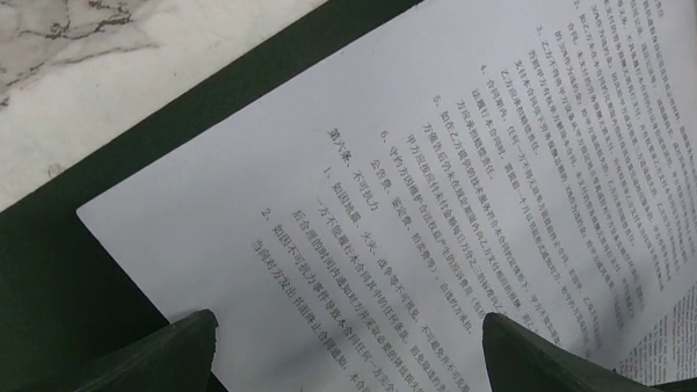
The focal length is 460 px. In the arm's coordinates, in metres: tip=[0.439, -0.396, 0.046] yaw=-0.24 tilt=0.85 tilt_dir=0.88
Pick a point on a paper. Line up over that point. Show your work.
Paper: at (515, 152)
Going straight down, the gripper lands at: (321, 307)
Error right in the image ~ 0.090 m
Error up in the image ~ 0.062 m
Image right, in the arm's axes = (cos(yaw), sin(yaw)) = (cos(-0.24), sin(-0.24)) = (0.971, -0.238)
Image up, in the arm's axes = (-sin(yaw), cos(yaw)) = (0.238, 0.971)
Move = error right * image right + error up * image up = 0.090 * (0.971, -0.238) + 0.062 * (0.238, 0.971) = (0.102, 0.039) m
New position = tip + move = (0.439, -0.396) + (0.102, 0.039) = (0.541, -0.357) m
Length of the move = sqrt(0.102**2 + 0.039**2) = 0.109 m
Already lined up (within 0.02 m)? 0.109 >= 0.02, so no
